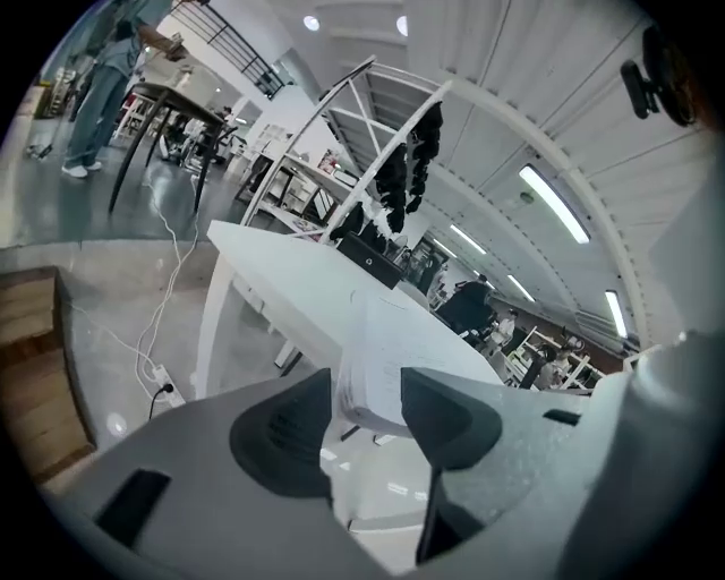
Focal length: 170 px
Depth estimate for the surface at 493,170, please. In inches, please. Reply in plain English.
Somewhere near 74.6 in.
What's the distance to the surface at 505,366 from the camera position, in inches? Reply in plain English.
Estimated at 70.4 in.
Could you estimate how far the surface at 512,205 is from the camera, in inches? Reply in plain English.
Around 86.9 in.
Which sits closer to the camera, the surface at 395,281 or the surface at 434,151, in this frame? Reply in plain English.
Pretty sure it's the surface at 395,281.
